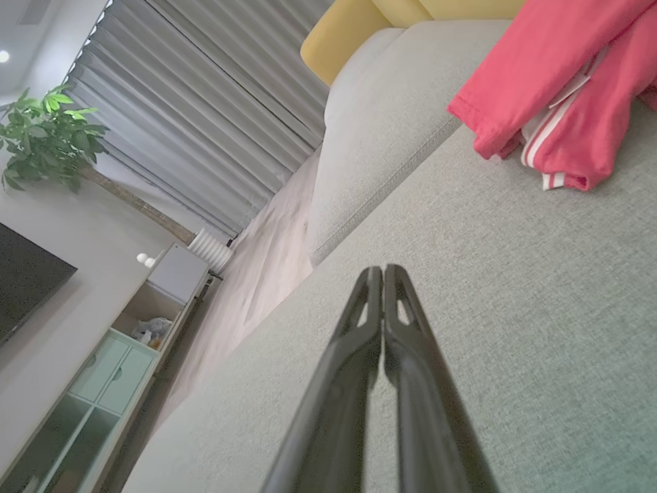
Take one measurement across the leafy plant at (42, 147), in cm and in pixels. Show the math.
Actual span ≈ 75.0 cm
Edge pixels: (13, 188), (74, 106)
Span in pixels = √((74 − 13)² + (188 − 106)²) = 102 px
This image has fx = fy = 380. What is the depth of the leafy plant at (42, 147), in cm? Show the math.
Depth = focal length × actual span ÷ span in pixels = 380 × 75.0 ÷ 102 = 279.4 cm
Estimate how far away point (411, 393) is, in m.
0.066
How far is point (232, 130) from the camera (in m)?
3.541
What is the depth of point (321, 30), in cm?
247.2
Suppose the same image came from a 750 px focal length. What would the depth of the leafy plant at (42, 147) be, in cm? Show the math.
Depth = focal length × actual span ÷ span in pixels = 750 × 75.0 ÷ 102 = 551.5 cm
